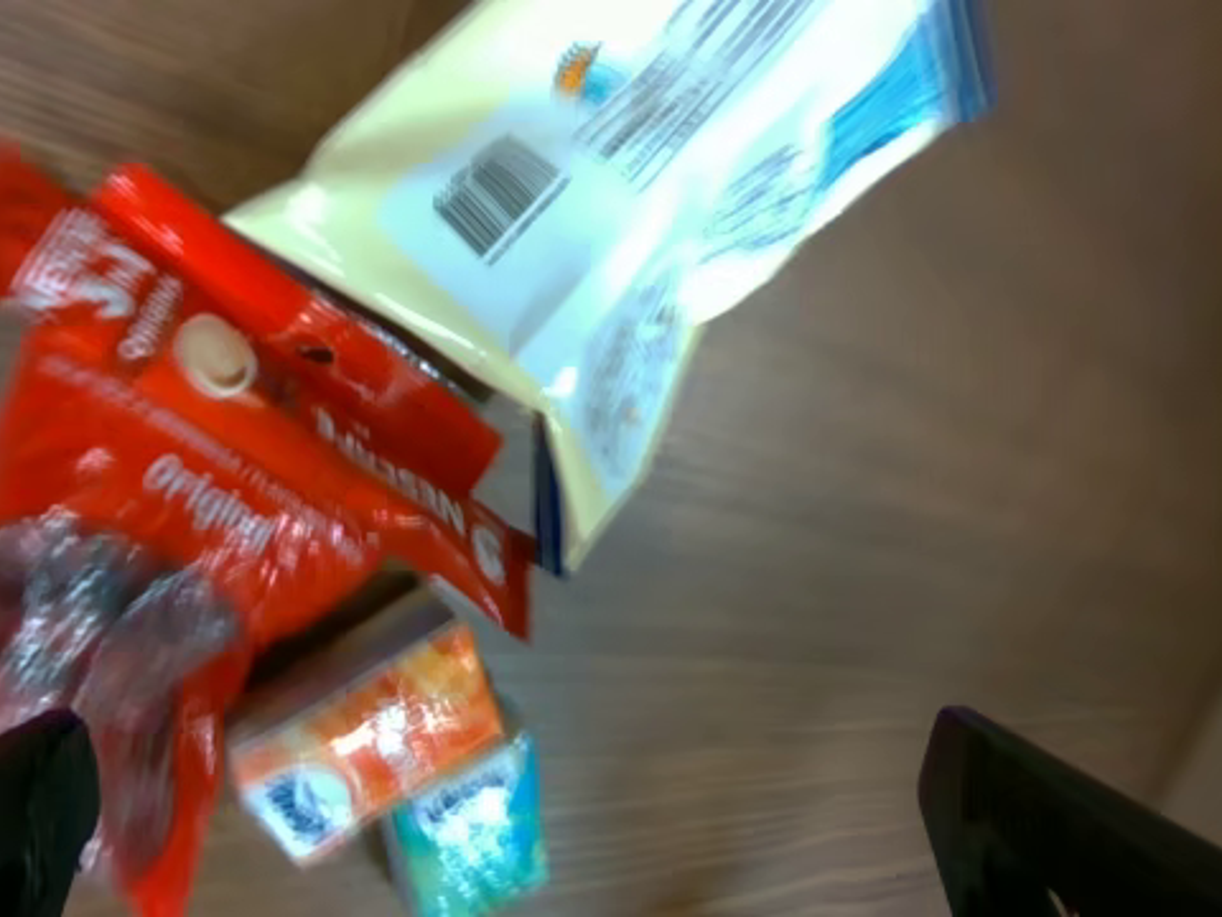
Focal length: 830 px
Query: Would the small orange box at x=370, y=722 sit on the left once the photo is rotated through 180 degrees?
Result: no
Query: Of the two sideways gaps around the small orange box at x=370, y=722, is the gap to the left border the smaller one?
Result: yes
